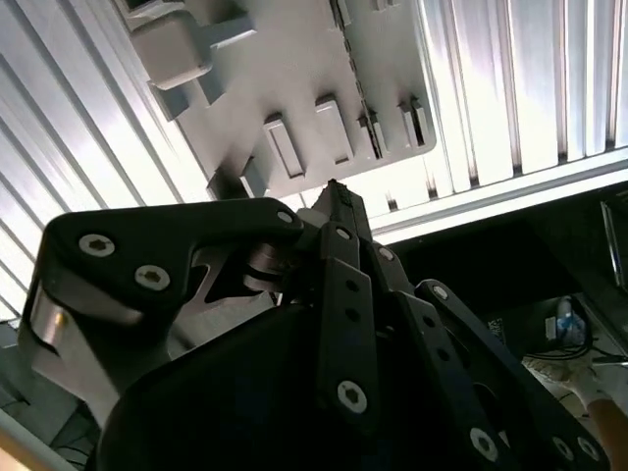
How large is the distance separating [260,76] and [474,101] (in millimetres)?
181

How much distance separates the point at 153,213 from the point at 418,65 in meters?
0.282

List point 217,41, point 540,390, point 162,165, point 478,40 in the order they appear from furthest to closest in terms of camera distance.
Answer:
point 162,165 > point 478,40 > point 217,41 > point 540,390

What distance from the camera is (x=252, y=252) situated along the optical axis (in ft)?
0.361

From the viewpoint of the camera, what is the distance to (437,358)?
0.083 metres

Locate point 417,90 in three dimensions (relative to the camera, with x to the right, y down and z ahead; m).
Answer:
(0.086, -0.117, 0.320)

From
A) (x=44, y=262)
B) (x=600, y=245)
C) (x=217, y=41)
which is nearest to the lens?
(x=44, y=262)

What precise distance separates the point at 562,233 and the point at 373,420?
145.0cm

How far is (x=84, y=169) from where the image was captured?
37.5cm

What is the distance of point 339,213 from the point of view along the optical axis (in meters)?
0.145

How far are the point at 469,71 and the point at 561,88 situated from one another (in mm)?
80

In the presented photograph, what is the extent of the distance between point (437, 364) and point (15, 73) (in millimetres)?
409

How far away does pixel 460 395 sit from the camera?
7.6cm

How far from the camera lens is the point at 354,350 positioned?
0.250 feet

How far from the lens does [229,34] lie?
237mm

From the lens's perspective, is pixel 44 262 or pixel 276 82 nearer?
pixel 44 262

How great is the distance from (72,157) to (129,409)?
0.386 meters

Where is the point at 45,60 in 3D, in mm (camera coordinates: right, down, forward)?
(-225, -145, 323)

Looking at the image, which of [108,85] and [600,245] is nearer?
[108,85]

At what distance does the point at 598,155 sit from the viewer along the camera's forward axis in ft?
1.145

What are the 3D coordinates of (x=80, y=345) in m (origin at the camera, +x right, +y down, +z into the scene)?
(-0.043, 0.021, 0.072)

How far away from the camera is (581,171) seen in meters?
0.357

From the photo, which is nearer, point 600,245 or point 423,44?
point 423,44
